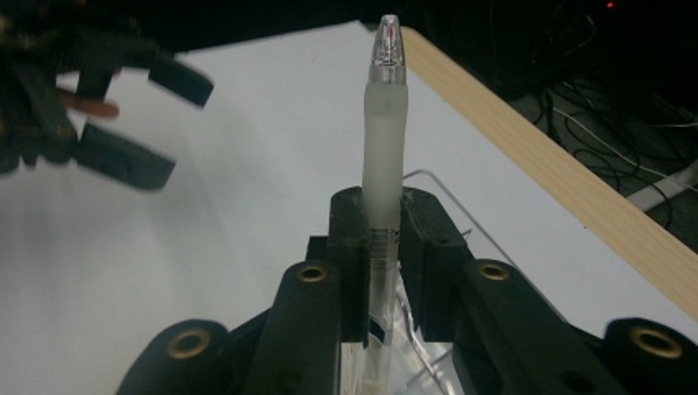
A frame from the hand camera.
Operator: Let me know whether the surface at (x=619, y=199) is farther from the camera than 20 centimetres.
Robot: Yes
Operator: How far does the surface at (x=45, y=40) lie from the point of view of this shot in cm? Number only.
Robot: 18.9
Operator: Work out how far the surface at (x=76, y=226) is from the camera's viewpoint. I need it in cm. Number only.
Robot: 27.3
